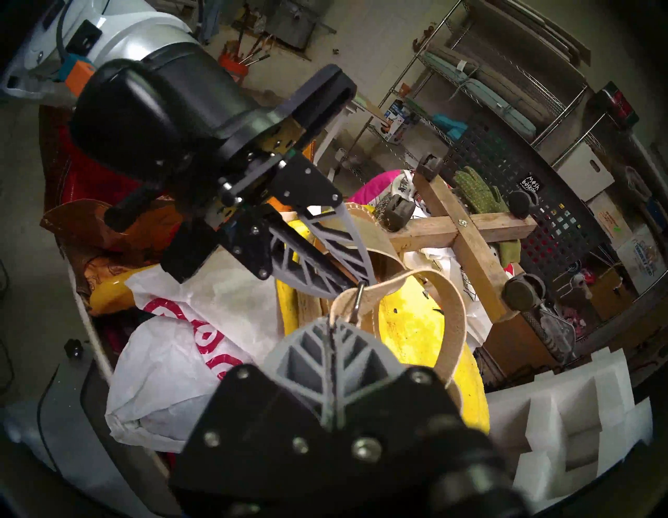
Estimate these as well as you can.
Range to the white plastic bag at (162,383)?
17.3 centimeters
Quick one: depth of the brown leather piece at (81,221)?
19.0 centimeters
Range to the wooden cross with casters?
40.6 centimeters
